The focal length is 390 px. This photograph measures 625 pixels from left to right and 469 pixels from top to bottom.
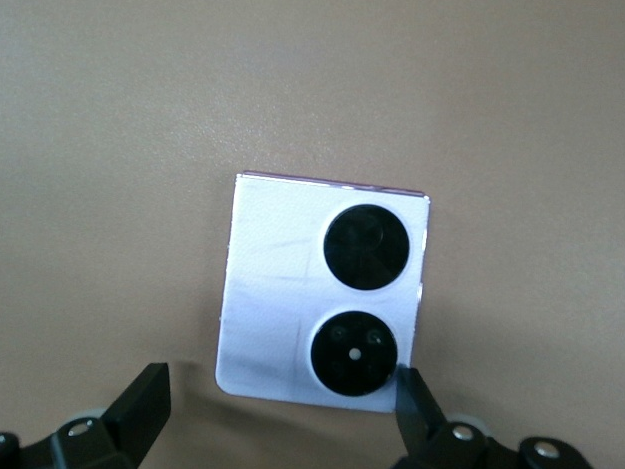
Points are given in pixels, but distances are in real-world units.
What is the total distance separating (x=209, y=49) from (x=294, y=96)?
0.042 metres

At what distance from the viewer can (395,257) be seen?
147mm

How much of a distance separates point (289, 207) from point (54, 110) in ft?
0.373

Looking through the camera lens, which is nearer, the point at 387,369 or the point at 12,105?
the point at 387,369

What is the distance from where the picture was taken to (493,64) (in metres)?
0.164

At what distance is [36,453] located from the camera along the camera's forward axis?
0.103m

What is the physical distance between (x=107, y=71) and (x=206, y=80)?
4.4 cm

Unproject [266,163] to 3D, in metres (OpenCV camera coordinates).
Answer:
(-0.020, -0.030, 0.164)

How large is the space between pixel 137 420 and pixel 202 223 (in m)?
0.077

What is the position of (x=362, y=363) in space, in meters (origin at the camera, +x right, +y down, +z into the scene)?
(0.019, 0.049, 0.145)

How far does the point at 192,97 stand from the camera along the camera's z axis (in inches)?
6.52

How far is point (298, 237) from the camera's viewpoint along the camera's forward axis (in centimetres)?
14.9

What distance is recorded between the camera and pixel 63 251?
6.50 inches

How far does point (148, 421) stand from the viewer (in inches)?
5.10

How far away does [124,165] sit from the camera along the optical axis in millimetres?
165

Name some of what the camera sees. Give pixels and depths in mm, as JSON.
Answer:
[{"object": "lilac-white phone", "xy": [319, 288], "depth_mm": 148}]
